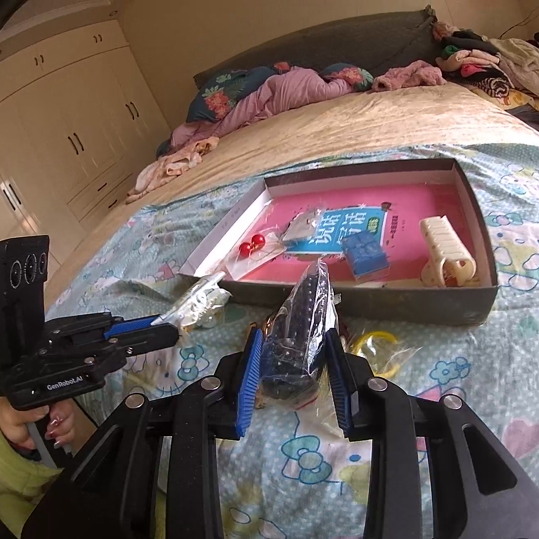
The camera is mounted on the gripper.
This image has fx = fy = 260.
Suppose two copies of the blue cube at <363, 251> slid sideways at the same speed in opposite directions. Which way, right or left, is the one that exits the photo last going? left
If the picture stays fixed, which way must the frame move to put the blue cube at <363, 251> in the centre, right or left? right
